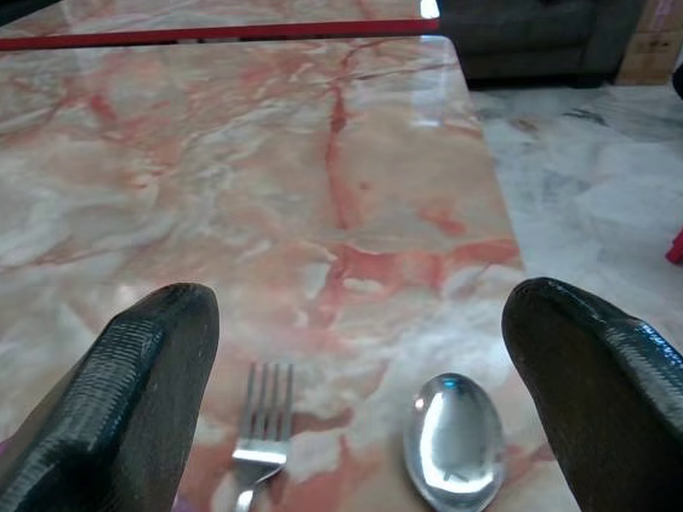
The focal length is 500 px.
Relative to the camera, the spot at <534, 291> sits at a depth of 4 in.
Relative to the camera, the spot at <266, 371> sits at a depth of 10 in.
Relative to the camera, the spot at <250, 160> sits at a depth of 18 in.
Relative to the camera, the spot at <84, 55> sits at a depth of 31 in.
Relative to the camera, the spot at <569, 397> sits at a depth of 3 in.
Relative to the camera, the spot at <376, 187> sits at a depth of 16 in.
